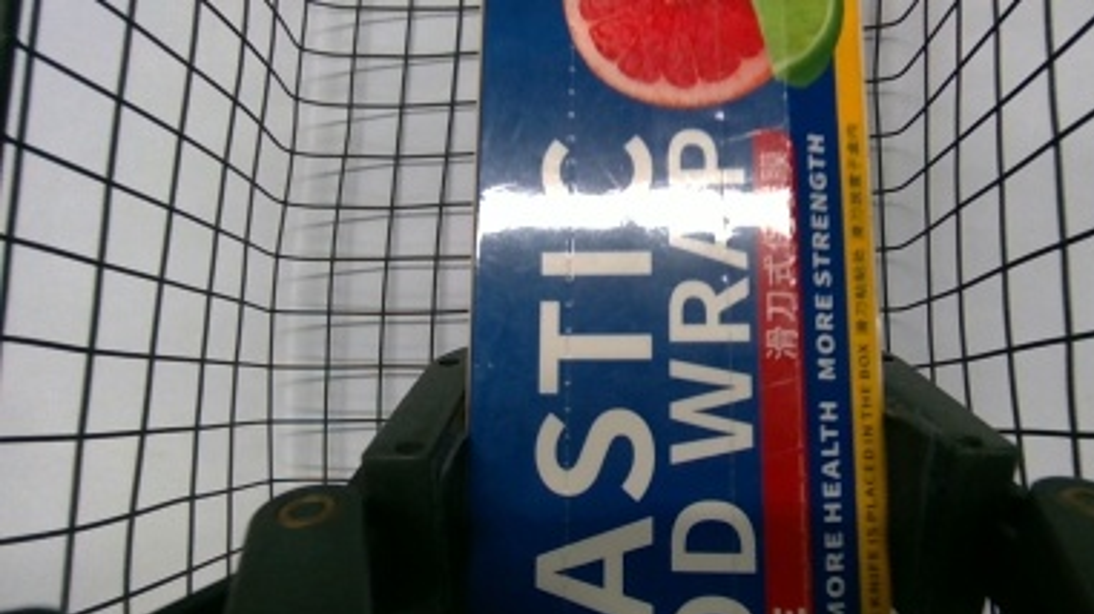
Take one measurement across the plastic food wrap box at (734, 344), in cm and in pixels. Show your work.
Physical size ≈ 4.2 cm
Edge pixels: (472, 344), (877, 344)
Size in pixels = 877 - 472 = 405 px
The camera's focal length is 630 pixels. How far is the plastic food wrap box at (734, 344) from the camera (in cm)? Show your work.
Depth = focal length * physical size / size in pixels = 630 * 4.2 / 405 = 6.5 cm
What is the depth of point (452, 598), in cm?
6.4
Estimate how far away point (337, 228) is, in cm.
25.5
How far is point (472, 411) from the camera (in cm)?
6.6
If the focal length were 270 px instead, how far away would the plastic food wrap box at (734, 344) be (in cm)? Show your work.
Depth = focal length * physical size / size in pixels = 270 * 4.2 / 405 = 2.8 cm
